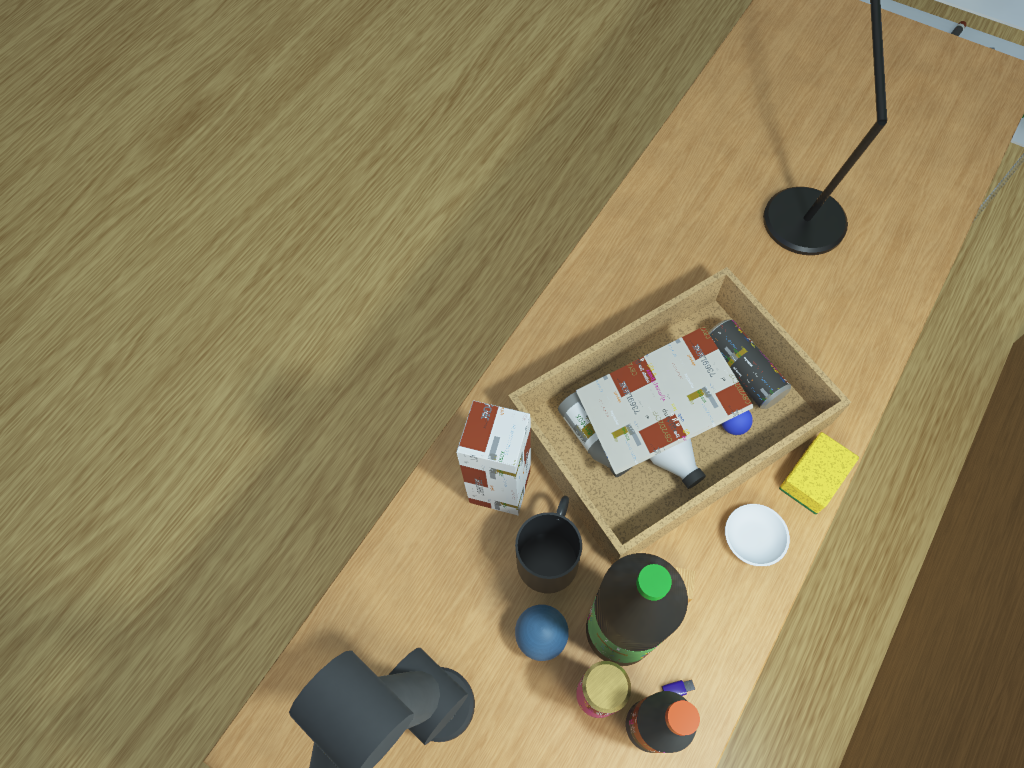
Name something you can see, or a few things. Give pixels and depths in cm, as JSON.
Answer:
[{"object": "bowl", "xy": [757, 535], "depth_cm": 102.7}, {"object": "box", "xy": [495, 456], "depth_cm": 87.6}]

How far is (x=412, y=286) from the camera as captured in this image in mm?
2071

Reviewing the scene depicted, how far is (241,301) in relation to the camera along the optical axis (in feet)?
6.772

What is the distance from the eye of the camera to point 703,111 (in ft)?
4.463

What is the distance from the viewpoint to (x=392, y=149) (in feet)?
7.486

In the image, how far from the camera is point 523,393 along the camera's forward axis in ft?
3.440

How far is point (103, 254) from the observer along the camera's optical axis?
2142mm

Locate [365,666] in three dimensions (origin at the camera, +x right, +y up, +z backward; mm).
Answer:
(-113, -218, -593)

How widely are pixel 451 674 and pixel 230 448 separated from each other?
1147 mm

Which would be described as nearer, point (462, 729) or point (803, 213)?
point (462, 729)

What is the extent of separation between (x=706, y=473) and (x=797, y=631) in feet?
2.636

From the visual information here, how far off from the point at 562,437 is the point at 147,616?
116.4cm

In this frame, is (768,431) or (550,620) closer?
(550,620)

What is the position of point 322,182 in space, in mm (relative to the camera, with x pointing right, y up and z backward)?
(-550, 585, -2234)

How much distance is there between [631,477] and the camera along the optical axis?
3.504 ft

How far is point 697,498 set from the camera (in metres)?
0.979

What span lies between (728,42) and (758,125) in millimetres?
207
